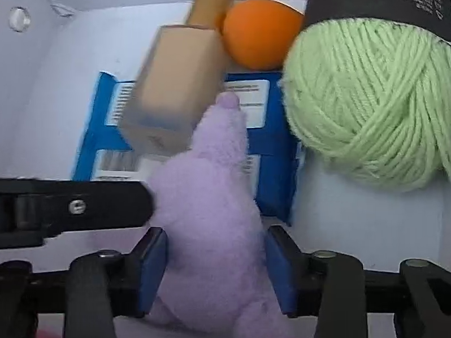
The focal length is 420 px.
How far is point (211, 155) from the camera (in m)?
0.138
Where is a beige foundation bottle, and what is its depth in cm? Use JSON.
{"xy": [174, 85], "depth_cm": 20.2}
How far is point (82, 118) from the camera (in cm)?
26.9
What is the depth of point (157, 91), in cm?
20.5
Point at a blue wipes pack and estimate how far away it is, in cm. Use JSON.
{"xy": [270, 141], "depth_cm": 20.5}
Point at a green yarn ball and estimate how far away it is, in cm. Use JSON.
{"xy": [378, 90], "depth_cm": 14.4}
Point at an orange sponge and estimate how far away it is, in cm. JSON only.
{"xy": [259, 34], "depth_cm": 21.1}
